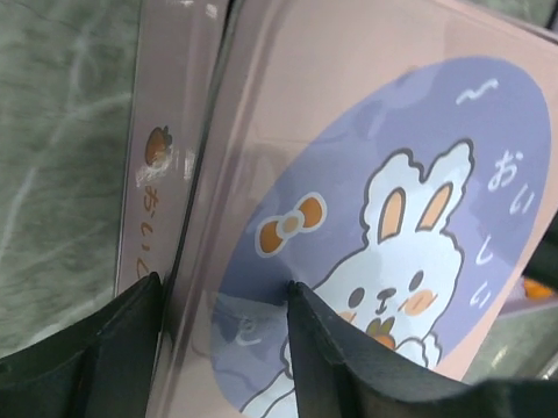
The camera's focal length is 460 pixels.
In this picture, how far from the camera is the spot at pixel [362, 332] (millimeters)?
Somewhere near 99 millimeters.
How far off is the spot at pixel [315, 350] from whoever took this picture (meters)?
Approximately 0.097 meters.
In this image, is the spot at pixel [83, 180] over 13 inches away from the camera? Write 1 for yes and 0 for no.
0
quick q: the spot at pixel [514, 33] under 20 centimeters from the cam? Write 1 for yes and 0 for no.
1
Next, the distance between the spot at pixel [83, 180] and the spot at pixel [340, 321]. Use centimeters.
approx 10.8 centimeters
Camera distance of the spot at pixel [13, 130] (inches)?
It's about 5.6 inches away.
